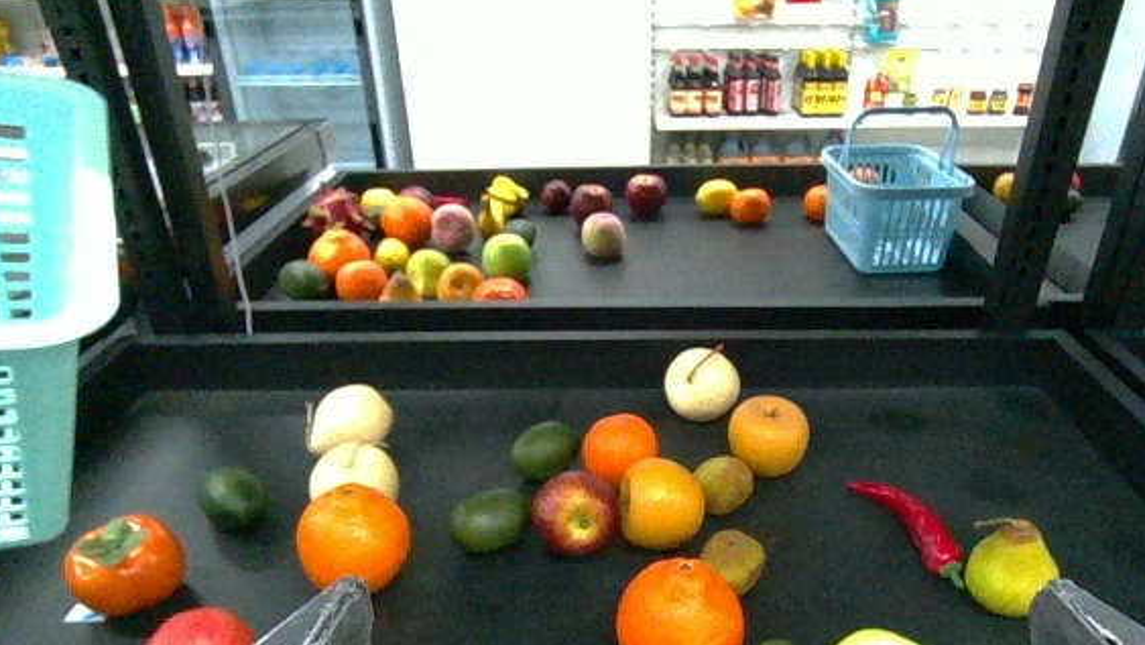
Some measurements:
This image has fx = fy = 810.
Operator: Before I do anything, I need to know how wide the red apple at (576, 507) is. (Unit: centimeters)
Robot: 8.3
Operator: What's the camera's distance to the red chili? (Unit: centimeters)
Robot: 73.0
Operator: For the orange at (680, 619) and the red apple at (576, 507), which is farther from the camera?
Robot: red apple
